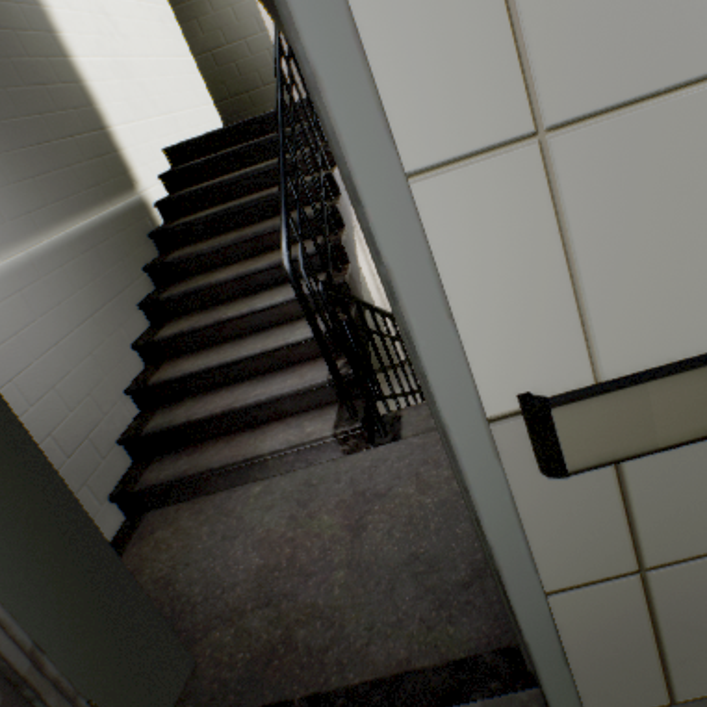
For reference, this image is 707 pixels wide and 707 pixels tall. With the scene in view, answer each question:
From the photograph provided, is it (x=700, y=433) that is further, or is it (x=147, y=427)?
(x=147, y=427)

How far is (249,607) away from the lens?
8.57 ft

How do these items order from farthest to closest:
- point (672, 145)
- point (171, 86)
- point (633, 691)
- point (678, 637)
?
1. point (171, 86)
2. point (633, 691)
3. point (678, 637)
4. point (672, 145)

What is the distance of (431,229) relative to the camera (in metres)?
0.99

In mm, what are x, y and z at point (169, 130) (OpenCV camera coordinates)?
(-1626, -2036, 5607)

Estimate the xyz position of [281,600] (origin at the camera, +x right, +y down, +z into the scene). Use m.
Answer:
(-0.28, 1.02, 2.57)

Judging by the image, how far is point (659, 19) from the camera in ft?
2.65

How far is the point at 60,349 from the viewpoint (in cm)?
355

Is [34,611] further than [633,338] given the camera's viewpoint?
Yes

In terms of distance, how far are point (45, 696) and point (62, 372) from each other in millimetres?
2013

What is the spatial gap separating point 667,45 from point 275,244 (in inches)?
146

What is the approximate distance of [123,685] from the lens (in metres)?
2.15

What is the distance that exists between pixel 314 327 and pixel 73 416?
146 cm

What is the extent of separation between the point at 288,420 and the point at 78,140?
2452 mm

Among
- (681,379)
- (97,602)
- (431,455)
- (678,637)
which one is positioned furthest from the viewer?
(431,455)

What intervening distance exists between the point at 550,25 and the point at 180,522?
124 inches

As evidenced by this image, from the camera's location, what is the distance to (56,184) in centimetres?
391

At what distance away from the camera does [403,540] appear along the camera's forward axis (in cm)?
258

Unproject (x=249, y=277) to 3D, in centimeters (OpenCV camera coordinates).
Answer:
(-68, -53, 420)

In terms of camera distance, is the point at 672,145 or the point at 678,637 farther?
the point at 678,637

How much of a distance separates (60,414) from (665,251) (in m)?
3.24

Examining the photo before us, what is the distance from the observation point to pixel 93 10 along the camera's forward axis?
16.2ft

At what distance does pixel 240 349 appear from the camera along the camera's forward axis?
3.85 metres
